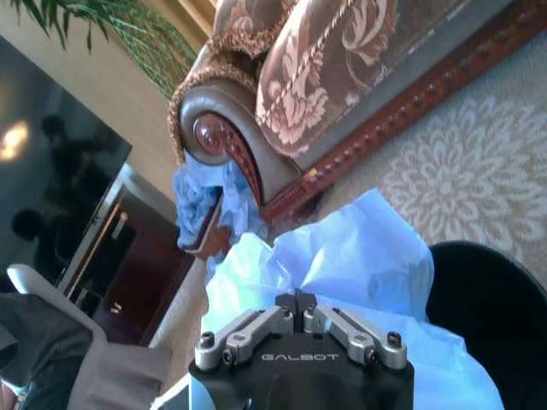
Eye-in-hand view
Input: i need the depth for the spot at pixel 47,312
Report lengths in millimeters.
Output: The spot at pixel 47,312 sits about 1434 millimeters away.
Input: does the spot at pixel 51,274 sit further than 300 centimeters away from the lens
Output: no
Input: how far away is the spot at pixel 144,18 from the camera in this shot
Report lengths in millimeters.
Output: Depth: 1732 millimeters.
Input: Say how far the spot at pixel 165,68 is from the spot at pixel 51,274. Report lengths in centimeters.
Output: I get 126 centimeters.
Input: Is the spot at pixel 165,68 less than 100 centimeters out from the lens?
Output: no
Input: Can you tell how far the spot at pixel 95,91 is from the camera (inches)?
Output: I'd say 84 inches.
